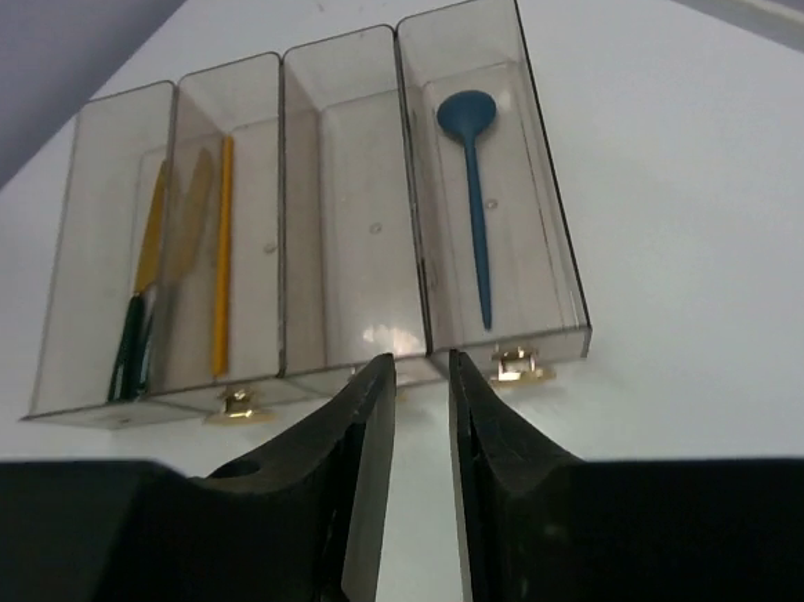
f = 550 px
How far must the jaws travel forward to reach the level of the dark green knife handle near (123, 370)?
11.3 cm
What distance along the pointing axis separates the jaws from the blue spoon near (467, 112)?
25.0 cm
Give the straight-line distance between the orange stick near (221, 292) and the tool tip.
26.5 cm
Should the TCP slide left or right to align with the blue spoon near (467, 112)?
right
Is the dark green knife handle near (123, 370) leftward or rightward of the gripper?
left
